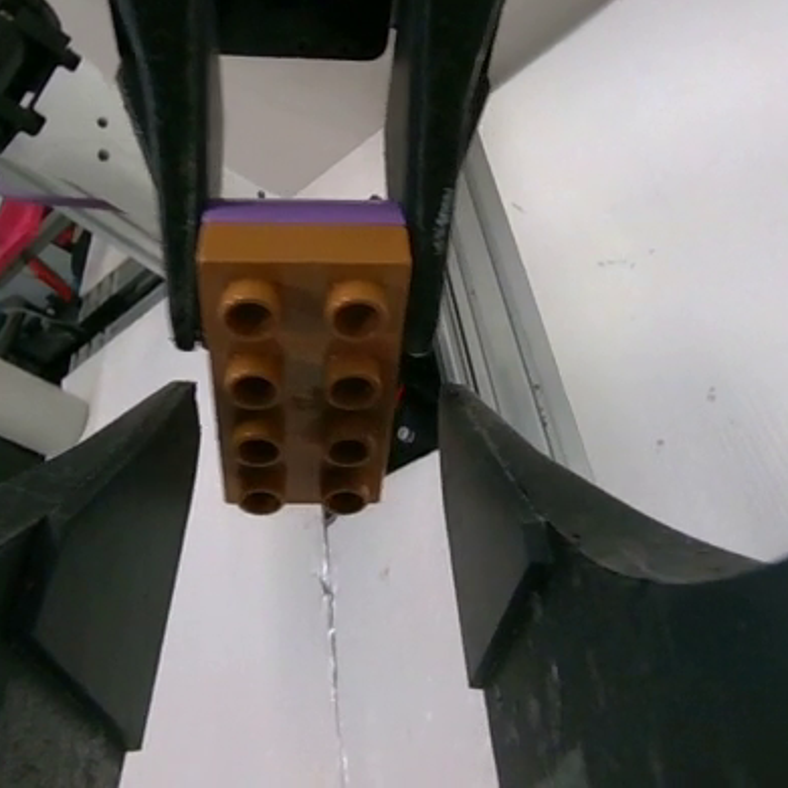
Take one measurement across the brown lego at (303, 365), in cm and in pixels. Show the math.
Physical size ≈ 3.0 cm
Opposite edges: (213, 365), (397, 365)
Apparent size = 397 − 213 = 184 px
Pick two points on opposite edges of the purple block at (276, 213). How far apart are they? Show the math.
Physical size ≈ 3.1 cm
Opposite edges: (205, 213), (401, 213)
Apparent size = 401 − 205 = 196 px
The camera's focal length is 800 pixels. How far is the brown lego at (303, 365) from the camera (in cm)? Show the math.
Depth = focal length × physical size / apparent size = 800 × 3.0 / 184 = 13.0 cm
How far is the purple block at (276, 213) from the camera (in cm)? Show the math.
Depth = focal length × physical size / apparent size = 800 × 3.1 / 196 = 12.7 cm
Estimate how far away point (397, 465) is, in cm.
58.2
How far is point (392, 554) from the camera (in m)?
0.546
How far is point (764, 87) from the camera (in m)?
0.538
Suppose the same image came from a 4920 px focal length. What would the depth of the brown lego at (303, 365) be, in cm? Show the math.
Depth = focal length × physical size / apparent size = 4920 × 3.0 / 184 = 80.2 cm
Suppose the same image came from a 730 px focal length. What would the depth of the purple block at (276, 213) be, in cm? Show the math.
Depth = focal length × physical size / apparent size = 730 × 3.1 / 196 = 11.5 cm
